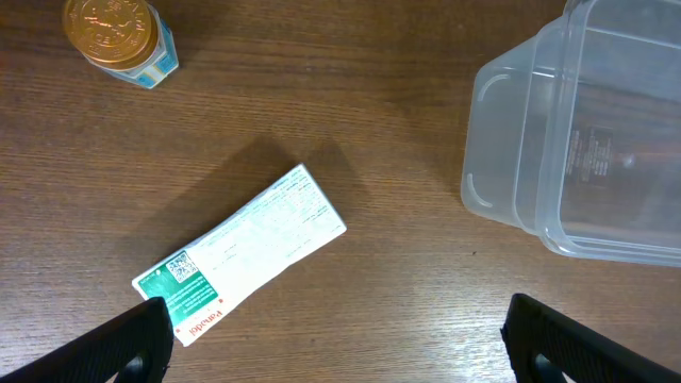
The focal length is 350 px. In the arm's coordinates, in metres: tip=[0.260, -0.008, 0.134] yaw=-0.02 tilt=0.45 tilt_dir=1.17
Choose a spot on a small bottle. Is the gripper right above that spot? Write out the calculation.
Small bottle: at (117, 31)
Where the gripper would land: (306, 239)
Offset right in the image: about -0.092 m
Offset up in the image: about 0.107 m
Image right, in the arm's axes = (cos(yaw), sin(yaw)) = (cos(-0.02), sin(-0.02)) = (1.000, -0.020)
Image up, in the arm's axes = (-sin(yaw), cos(yaw)) = (0.020, 1.000)
Move = offset right * image right + offset up * image up = -0.092 * (1.000, -0.020) + 0.107 * (0.020, 1.000) = (-0.090, 0.109) m
New position = tip + move = (0.260, -0.008) + (-0.090, 0.109) = (0.170, 0.101) m
Length of the move = sqrt((-0.090)^2 + 0.109^2) = 0.141 m
Lined up (within 0.02 m)? 0.141 >= 0.02, so no
